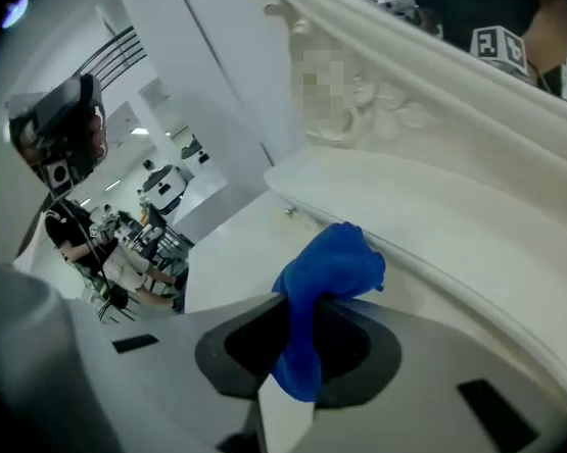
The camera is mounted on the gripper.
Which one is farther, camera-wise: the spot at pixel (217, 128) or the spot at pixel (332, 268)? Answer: The spot at pixel (217, 128).
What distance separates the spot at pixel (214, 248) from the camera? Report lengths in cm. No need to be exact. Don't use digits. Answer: Thirty-eight centimetres.
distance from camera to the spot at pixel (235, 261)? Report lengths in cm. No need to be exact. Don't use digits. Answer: Thirty-one centimetres.
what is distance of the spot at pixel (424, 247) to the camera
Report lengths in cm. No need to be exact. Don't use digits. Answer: Eight centimetres.
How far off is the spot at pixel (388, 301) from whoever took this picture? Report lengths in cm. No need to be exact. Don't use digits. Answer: Fourteen centimetres.
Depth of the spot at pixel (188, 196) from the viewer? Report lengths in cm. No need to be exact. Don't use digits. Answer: Ninety-eight centimetres.
